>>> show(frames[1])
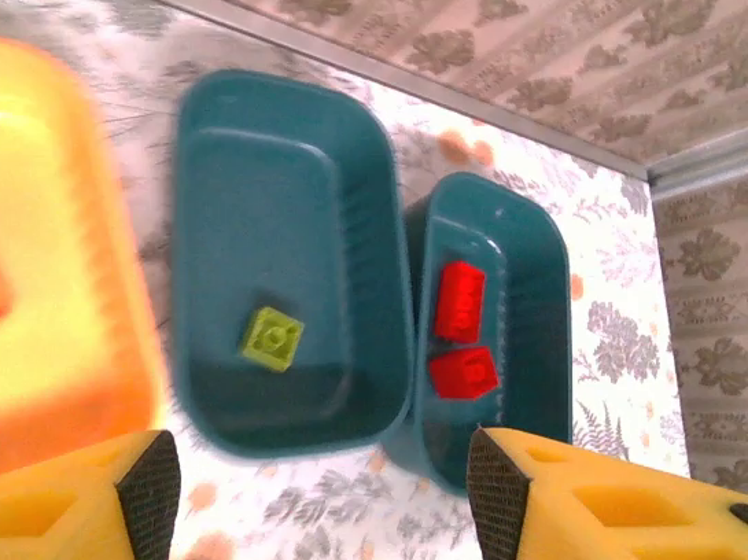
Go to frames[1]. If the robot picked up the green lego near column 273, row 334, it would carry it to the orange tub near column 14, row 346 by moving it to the left in the frame.
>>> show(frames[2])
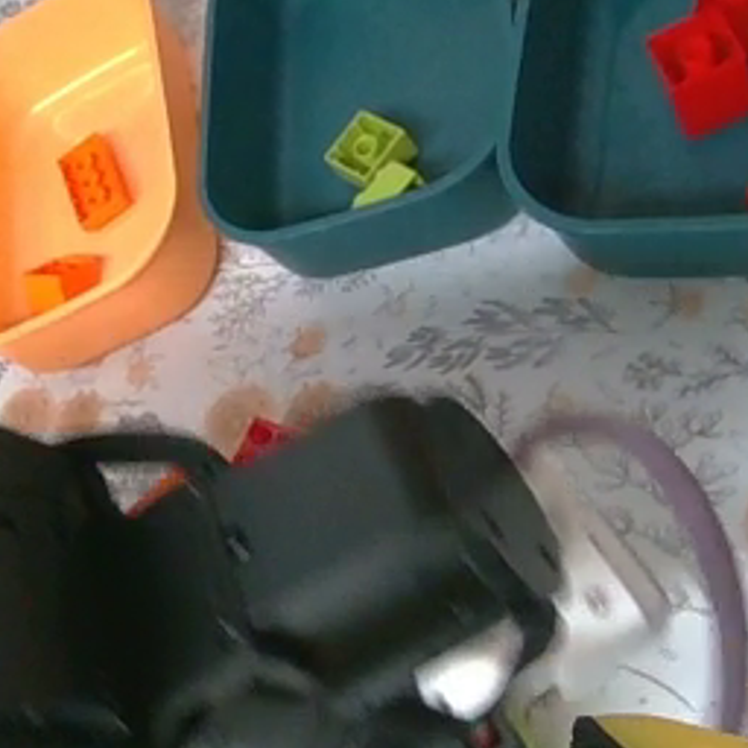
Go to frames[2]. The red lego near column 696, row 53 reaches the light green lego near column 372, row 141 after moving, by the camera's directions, 123 millimeters to the left, 20 millimeters down and 102 millimeters forward.
